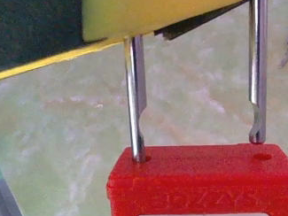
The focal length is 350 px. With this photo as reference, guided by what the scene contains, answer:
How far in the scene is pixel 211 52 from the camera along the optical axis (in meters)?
0.323

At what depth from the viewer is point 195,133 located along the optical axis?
286 millimetres

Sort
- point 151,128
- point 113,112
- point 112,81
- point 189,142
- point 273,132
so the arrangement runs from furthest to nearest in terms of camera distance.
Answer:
point 112,81, point 113,112, point 151,128, point 189,142, point 273,132

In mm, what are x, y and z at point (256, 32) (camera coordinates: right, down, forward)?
(22, -15, 66)

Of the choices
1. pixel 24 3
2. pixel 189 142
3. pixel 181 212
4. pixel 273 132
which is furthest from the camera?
pixel 189 142

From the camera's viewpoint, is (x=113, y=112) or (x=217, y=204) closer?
(x=217, y=204)

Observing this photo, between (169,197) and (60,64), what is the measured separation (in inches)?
14.34

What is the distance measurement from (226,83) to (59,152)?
0.170 metres

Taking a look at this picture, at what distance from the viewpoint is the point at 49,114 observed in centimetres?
37.6

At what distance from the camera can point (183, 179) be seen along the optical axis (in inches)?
2.58

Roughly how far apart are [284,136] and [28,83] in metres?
0.294

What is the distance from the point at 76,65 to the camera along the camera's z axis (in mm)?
398

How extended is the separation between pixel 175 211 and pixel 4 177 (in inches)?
12.94

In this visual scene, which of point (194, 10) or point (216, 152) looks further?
point (216, 152)

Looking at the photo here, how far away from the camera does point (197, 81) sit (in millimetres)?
313

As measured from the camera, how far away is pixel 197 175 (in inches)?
2.58

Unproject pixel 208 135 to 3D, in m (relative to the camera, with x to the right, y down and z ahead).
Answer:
(0.053, 0.022, 0.280)

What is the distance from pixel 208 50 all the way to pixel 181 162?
0.876 feet

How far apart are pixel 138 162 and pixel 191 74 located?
0.254 m

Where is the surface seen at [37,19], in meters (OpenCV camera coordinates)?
(-0.013, -0.011, 0.046)

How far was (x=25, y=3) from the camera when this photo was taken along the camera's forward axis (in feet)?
0.147

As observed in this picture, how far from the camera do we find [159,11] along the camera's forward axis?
0.166 feet

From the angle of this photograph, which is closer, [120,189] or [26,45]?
[26,45]
